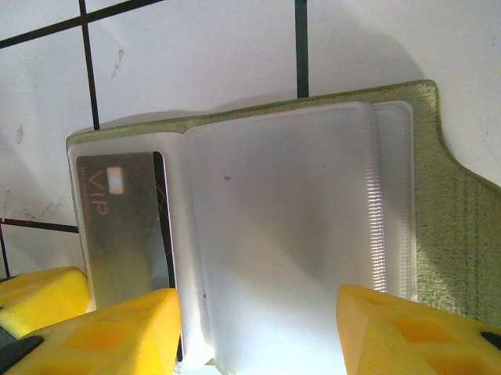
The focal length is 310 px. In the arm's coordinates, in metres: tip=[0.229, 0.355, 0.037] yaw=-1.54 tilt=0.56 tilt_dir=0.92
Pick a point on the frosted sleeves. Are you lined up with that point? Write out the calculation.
Frosted sleeves: at (282, 235)
Going straight down, the gripper lands at: (275, 286)
Offset right in the picture ≈ 0.004 m
Offset up in the picture ≈ 0.019 m
Picture right, in the arm's axes = (cos(yaw), sin(yaw)) = (cos(-1.54), sin(-1.54)) = (0.031, -1.000)
Picture up, in the arm's axes = (-sin(yaw), cos(yaw)) = (1.000, 0.031)
Move = offset right × picture right + offset up × picture up = 0.004 × (0.031, -1.000) + 0.019 × (1.000, 0.031) = (0.019, -0.003) m
Goal = tip + move = (0.229, 0.355) + (0.019, -0.003) = (0.248, 0.352) m
Length of the move = √(0.019² + (-0.003)²) = 0.019 m
Lined up (within 0.02 m)? 0.019 < 0.02, so yes
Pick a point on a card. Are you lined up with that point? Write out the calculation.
Card: at (121, 226)
Going straight down, the gripper lands at: (275, 286)
Offset right in the picture ≈ -0.069 m
Offset up in the picture ≈ 0.016 m
Picture right, in the arm's axes = (cos(yaw), sin(yaw)) = (cos(-1.54), sin(-1.54)) = (0.031, -1.000)
Picture up, in the arm's axes = (-sin(yaw), cos(yaw)) = (1.000, 0.031)
Move = offset right × picture right + offset up × picture up = -0.069 × (0.031, -1.000) + 0.016 × (1.000, 0.031) = (0.014, 0.069) m
Goal = tip + move = (0.229, 0.355) + (0.014, 0.069) = (0.243, 0.424) m
Length of the move = √(0.014² + 0.069²) = 0.070 m
Lined up (within 0.02 m)? 0.070 ≥ 0.02, so no
